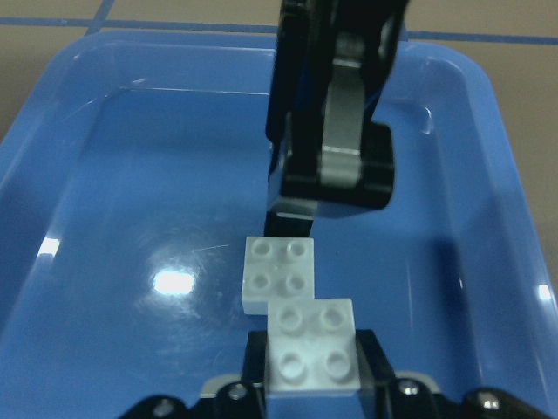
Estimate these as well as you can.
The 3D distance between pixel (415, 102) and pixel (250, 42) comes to 11.2 centimeters.
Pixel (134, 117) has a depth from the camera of 25.9 centimeters.
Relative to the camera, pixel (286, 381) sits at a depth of 13.0 centimeters.
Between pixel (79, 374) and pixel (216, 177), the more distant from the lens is pixel (216, 177).
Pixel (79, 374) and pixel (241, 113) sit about 17.0 centimeters from each other.
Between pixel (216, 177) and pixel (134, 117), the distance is 7.4 centimeters.
